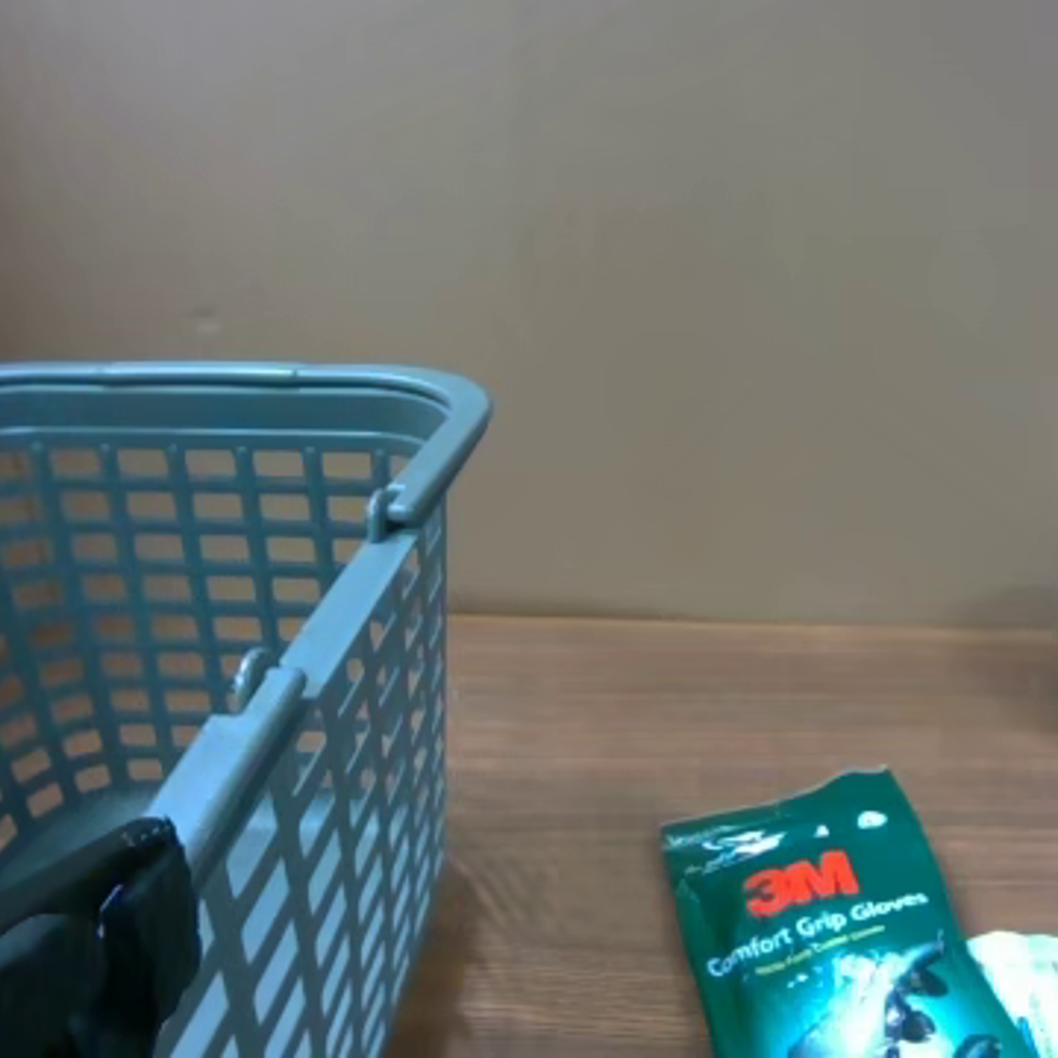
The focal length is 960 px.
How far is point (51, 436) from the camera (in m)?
0.460
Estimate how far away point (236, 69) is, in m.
0.637
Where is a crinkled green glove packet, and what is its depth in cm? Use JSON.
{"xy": [839, 974], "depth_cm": 43.5}
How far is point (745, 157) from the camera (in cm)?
63.8
